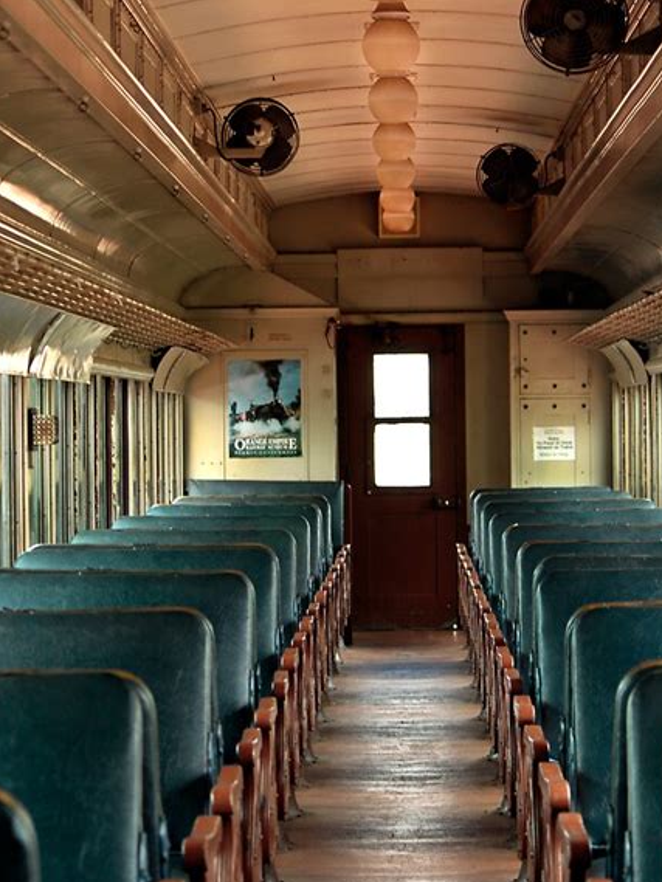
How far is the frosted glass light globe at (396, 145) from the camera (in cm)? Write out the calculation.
Endpoints: (372, 142), (415, 142)
Actual span ~ 29.3 cm
Apparent span = 415 - 372 = 43 px
Focal length ~ 1280 px
Depth = focal length * actual span / apparent span = 1280 * 29.3 / 43 = 872.2 cm
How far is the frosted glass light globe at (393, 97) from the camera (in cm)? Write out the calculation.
Endpoints: (368, 100), (417, 100)
Actual span ~ 29.0 cm
Apparent span = 417 - 368 = 49 px
Depth = focal length * actual span / apparent span = 1280 * 29.0 / 49 = 757.6 cm
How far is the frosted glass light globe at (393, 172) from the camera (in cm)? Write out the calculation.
Endpoints: (376, 173), (415, 173)
Actual span ~ 29.6 cm
Apparent span = 415 - 376 = 39 px
Depth = focal length * actual span / apparent span = 1280 * 29.6 / 39 = 971.5 cm
